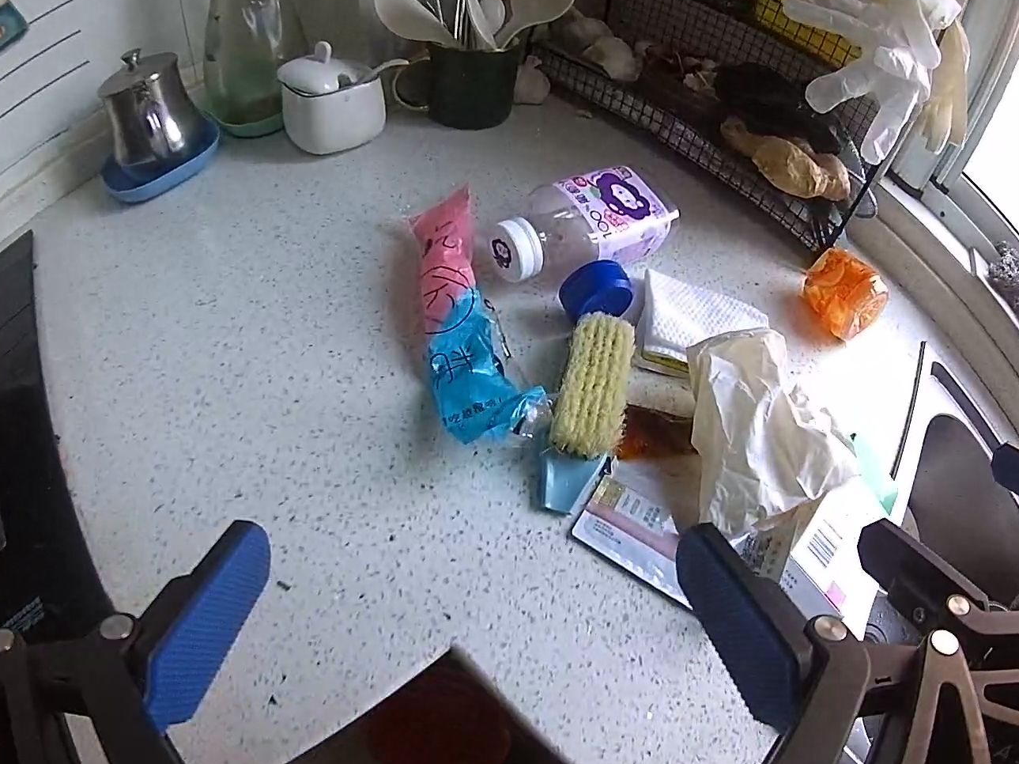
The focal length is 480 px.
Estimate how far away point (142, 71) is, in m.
0.277
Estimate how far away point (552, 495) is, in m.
0.227
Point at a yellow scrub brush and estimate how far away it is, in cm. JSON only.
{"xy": [586, 429], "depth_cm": 22.6}
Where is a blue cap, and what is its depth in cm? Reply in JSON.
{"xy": [600, 285], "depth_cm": 26.0}
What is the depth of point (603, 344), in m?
0.256
